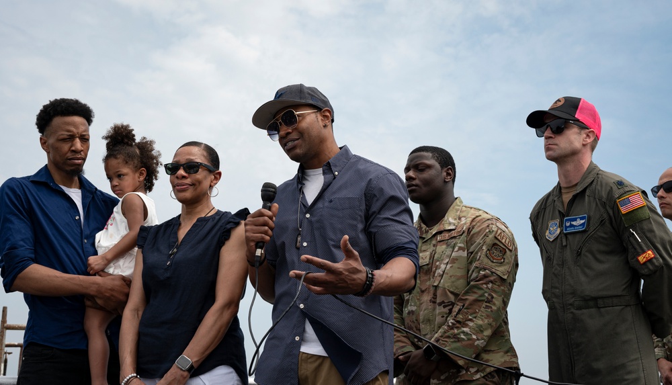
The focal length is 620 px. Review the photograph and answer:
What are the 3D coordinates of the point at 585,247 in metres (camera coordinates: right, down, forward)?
(1.85, 0.41, 4.57)

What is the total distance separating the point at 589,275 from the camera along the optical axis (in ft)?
14.7

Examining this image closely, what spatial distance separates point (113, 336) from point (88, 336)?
18cm

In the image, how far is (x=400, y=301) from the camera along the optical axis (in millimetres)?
5207

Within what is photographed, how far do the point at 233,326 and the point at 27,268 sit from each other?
150 cm

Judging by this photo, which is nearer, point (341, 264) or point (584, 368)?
point (341, 264)

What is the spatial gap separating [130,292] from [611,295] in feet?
11.2

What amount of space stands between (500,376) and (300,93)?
2.52 m

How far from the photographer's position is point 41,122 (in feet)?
15.7

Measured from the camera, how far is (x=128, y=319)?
13.6 feet

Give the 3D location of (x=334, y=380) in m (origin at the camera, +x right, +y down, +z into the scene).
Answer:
(-0.01, 0.98, 3.22)

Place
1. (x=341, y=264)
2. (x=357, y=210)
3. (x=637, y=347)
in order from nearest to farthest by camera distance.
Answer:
1. (x=341, y=264)
2. (x=357, y=210)
3. (x=637, y=347)

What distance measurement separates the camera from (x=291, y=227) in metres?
3.60

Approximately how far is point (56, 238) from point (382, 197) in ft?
8.34

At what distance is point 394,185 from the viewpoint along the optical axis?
3.57m

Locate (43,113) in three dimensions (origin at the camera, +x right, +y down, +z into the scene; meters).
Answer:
(-2.28, -0.61, 4.80)

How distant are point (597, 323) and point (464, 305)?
0.93m

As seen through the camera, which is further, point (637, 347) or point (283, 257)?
point (637, 347)

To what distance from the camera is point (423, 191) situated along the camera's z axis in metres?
5.43

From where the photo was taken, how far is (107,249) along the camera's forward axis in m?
4.63

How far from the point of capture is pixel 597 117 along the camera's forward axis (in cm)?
504

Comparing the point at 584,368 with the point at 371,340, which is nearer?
the point at 371,340

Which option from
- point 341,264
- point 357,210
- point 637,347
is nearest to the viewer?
point 341,264
